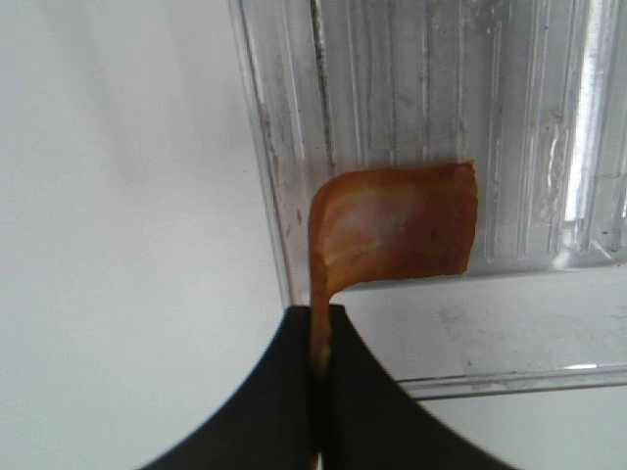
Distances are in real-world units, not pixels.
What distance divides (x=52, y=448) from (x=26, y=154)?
0.144 meters

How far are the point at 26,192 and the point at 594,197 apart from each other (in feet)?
0.660

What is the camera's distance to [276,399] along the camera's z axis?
77mm

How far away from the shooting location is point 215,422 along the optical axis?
0.071 meters

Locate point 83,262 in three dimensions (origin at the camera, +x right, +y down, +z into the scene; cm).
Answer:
(-8.7, 1.9, 18.6)

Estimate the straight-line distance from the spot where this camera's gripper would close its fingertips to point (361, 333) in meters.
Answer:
0.082

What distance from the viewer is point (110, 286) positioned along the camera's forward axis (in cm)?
19.0

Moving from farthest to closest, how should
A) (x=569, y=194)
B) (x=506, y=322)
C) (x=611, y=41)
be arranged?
(x=506, y=322) → (x=569, y=194) → (x=611, y=41)

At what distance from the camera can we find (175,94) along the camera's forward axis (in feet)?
0.521

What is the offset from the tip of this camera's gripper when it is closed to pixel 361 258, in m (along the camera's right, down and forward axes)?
(0.018, -0.016, 0.051)

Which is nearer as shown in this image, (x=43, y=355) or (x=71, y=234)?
(x=71, y=234)

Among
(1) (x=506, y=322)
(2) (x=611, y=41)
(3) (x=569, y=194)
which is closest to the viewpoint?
(2) (x=611, y=41)

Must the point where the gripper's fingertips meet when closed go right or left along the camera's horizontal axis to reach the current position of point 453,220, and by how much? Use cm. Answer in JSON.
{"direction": "right", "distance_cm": 4.9}

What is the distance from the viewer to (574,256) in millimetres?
183

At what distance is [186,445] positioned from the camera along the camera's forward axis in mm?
65

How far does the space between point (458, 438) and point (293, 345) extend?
0.124 ft

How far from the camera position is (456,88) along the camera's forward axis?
0.516 feet

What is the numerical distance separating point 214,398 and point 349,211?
0.109m

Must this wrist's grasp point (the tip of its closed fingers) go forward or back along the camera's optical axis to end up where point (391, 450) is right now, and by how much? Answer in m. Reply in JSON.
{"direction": "back", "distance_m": 0.058}

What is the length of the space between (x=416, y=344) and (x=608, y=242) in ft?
0.268

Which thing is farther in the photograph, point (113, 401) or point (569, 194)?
point (113, 401)

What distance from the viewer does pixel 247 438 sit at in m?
0.066

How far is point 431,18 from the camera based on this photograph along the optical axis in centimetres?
14.9

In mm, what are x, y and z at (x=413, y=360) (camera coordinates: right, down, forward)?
(43, 62, 204)

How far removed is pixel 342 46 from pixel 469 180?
6.2 cm

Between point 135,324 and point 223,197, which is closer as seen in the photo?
point 223,197

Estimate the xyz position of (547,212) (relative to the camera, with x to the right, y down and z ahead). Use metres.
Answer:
(0.085, 0.000, 0.175)
